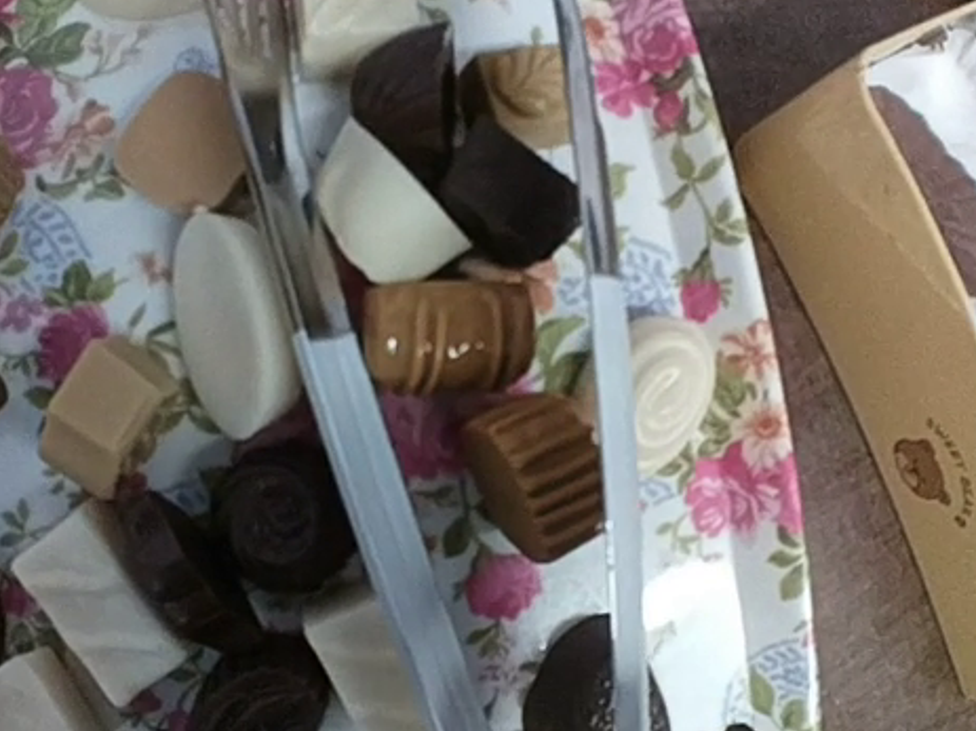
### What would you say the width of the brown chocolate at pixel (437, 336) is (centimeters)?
1.9 cm.

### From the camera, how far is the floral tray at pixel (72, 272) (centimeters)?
12.5 cm.

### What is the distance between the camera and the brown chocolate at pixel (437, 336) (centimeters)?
12.1 cm.

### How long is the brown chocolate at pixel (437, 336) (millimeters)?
30 mm.

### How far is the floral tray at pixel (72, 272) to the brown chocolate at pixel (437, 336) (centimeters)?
7.6 cm.

